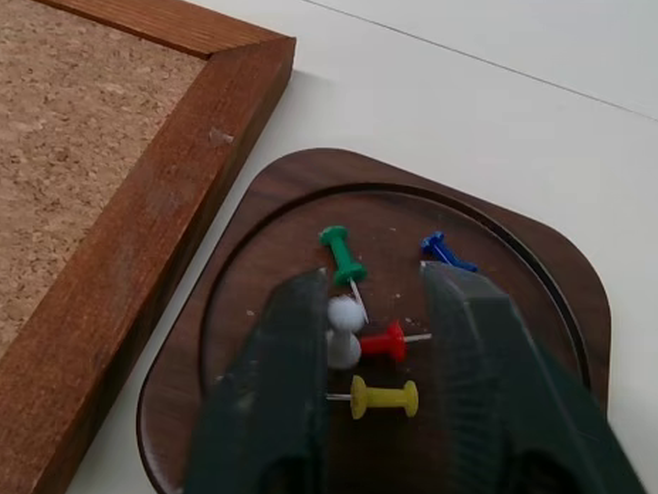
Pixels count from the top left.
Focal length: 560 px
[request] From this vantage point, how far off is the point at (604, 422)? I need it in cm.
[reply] 6.4 cm from the camera.
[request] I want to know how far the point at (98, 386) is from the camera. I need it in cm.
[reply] Approximately 10.1 cm.
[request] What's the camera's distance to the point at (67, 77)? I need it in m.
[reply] The camera is 0.139 m from the point at (67, 77).
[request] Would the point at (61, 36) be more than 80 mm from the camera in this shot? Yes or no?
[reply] yes
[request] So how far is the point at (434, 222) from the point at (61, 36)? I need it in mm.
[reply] Just about 110 mm.
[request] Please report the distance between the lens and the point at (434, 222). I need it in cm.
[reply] Roughly 13.7 cm from the viewpoint.
